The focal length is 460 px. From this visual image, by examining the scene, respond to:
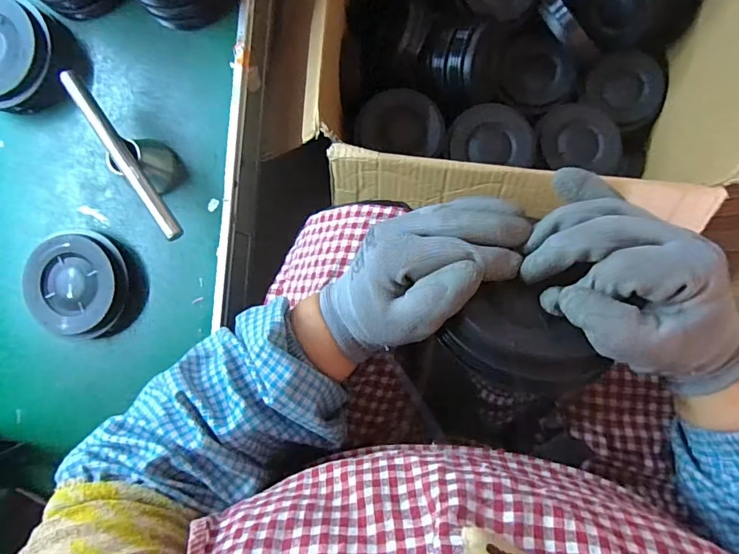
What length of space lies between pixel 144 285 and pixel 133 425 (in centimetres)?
24.8

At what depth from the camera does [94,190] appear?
510mm

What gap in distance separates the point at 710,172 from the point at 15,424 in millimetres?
910

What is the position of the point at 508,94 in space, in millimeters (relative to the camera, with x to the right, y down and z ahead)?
(206, -273, 696)

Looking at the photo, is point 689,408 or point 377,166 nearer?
point 689,408

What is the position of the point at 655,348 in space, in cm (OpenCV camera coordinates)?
(15.0, 3.8, 25.0)

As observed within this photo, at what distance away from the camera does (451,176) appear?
0.51m

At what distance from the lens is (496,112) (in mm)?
640

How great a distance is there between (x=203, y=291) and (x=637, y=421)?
1.391ft

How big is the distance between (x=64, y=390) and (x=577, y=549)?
21.29 inches

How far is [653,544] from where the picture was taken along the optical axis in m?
0.23

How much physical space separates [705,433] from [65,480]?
1.318 feet

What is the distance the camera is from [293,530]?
23.7 centimetres

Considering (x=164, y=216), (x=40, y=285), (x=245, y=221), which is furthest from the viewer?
(x=245, y=221)

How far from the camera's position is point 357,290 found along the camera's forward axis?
288 mm

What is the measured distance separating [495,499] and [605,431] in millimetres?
166

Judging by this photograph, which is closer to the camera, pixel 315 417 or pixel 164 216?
pixel 315 417

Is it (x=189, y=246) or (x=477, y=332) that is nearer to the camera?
(x=477, y=332)

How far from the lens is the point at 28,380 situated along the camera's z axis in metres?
0.52

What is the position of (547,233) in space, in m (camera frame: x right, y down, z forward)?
(0.108, -0.027, 0.285)

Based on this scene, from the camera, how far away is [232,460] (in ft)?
0.94

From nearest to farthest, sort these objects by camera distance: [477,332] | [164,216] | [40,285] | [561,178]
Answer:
[477,332] < [561,178] < [164,216] < [40,285]

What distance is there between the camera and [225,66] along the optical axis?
0.50 metres
